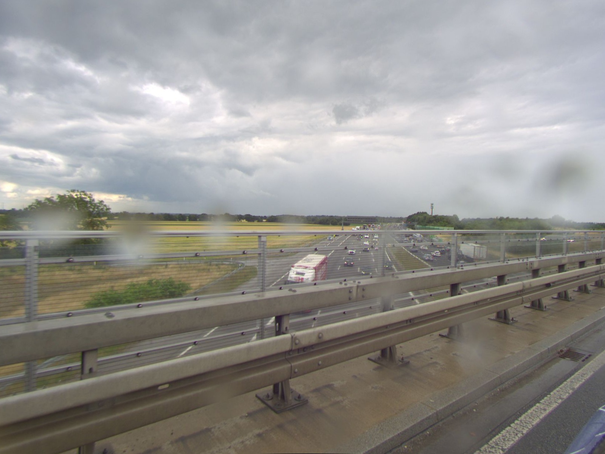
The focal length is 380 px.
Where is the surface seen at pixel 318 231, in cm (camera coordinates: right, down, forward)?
(20, 5, 447)

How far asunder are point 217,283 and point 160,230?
49299mm

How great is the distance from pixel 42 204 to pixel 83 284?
27.2m

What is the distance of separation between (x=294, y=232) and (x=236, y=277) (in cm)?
5301

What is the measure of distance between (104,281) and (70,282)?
14.3ft

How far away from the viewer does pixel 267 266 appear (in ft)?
13.3

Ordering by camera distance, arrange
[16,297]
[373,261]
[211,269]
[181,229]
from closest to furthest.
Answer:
[181,229]
[373,261]
[16,297]
[211,269]

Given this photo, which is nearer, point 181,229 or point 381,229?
point 181,229

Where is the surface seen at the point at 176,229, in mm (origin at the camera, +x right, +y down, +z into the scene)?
(-1131, 18, 3402)

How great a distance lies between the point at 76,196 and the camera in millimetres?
72021

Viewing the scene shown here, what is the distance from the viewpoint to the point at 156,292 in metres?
37.9

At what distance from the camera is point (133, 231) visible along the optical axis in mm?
3181

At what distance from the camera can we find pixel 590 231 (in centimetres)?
1148

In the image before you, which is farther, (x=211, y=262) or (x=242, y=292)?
(x=211, y=262)

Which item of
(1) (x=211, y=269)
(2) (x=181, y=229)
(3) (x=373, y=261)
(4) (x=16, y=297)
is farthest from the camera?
(1) (x=211, y=269)

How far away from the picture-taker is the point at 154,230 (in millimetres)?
3290

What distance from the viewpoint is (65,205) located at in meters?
70.7

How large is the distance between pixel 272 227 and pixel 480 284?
4.83 m

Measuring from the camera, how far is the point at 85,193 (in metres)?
75.1

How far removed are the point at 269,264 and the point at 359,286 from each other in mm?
48660

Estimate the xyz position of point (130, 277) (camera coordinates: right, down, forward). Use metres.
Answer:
(-26.90, 7.67, 59.45)

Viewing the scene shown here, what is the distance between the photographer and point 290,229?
4170 millimetres
